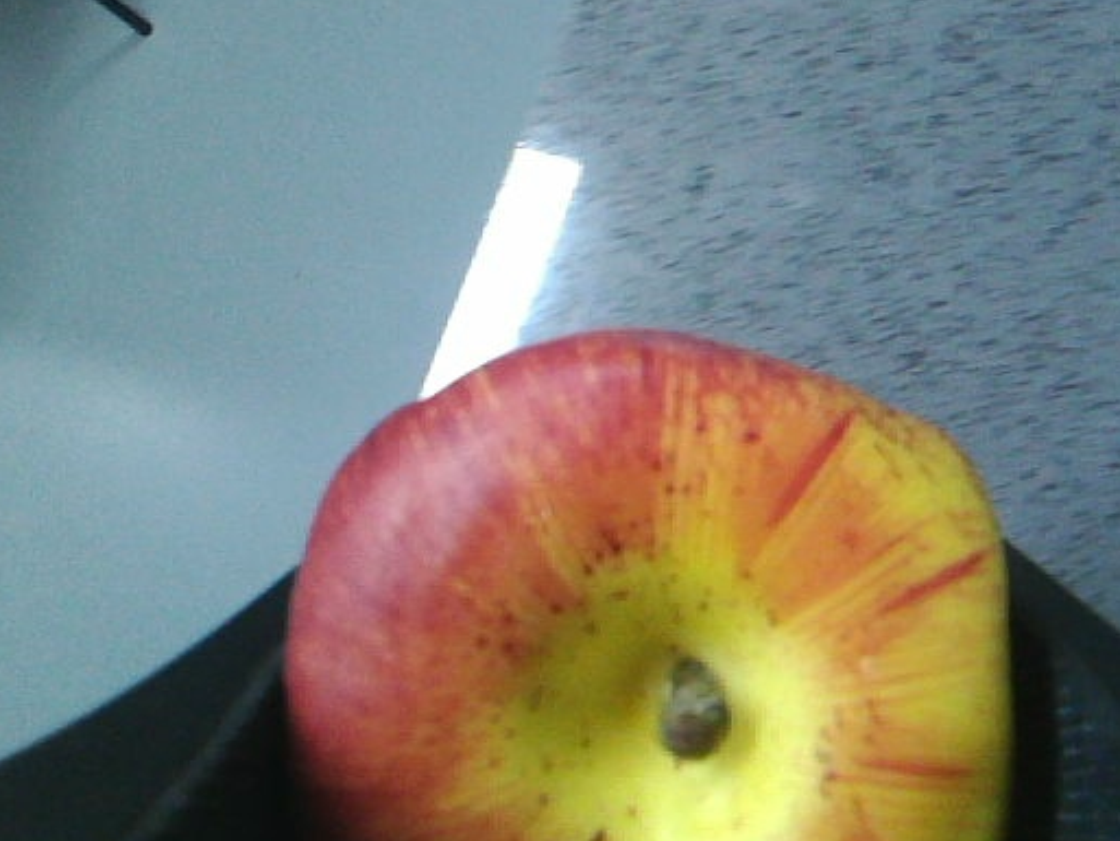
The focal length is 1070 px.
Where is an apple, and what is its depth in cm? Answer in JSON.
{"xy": [651, 621], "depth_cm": 8.6}
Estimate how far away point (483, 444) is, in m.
0.083
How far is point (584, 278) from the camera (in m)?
0.284
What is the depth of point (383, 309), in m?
1.253
